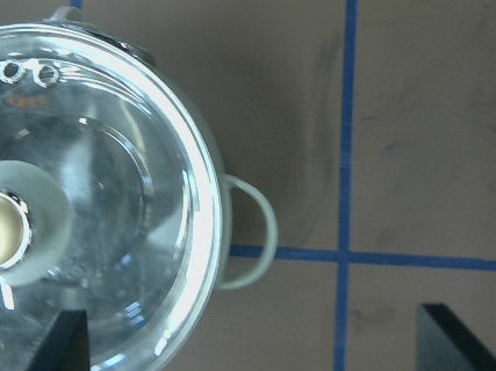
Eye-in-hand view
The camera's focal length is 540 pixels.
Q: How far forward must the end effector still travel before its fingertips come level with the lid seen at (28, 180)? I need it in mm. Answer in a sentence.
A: The forward offset of the lid seen at (28, 180) from the gripper's fingertips along the gripper's pointing direction is 140 millimeters.
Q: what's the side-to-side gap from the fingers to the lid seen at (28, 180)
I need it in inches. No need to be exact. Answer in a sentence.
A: The side-to-side move that centers the gripper on the lid seen at (28, 180) is 4 inches left.
